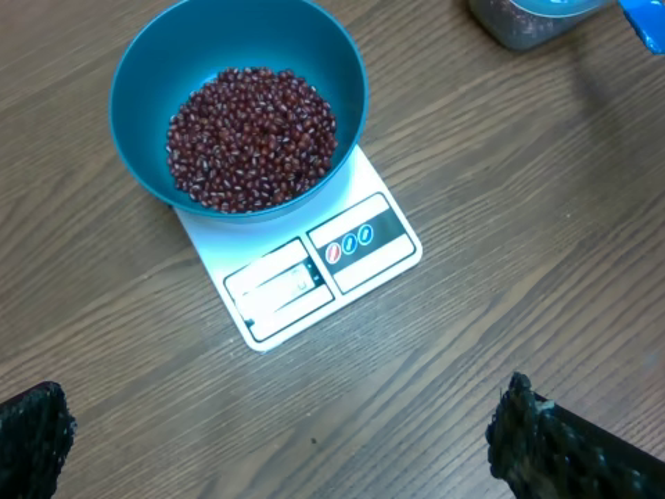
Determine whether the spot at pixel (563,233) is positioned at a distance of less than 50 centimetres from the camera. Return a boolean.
true

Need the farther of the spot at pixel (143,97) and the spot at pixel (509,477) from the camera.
spot at pixel (143,97)

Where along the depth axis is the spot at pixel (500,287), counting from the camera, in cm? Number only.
36.1

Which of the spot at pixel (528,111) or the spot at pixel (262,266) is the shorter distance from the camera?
spot at pixel (262,266)

